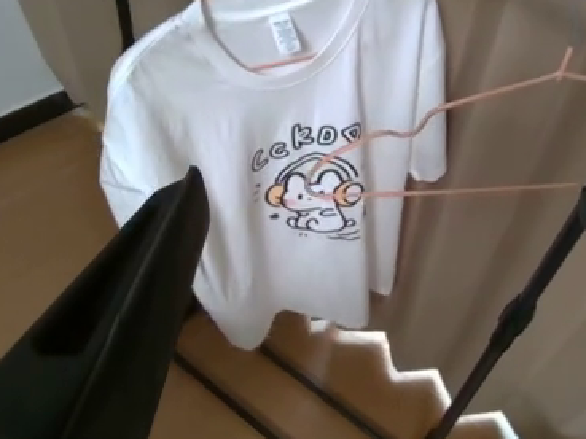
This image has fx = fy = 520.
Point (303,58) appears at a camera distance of 651 mm.
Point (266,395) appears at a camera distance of 1361 mm.
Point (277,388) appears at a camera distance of 1373 mm.
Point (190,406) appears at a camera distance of 1337 mm.
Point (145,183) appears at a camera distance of 684 mm.
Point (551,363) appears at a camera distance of 996 mm.
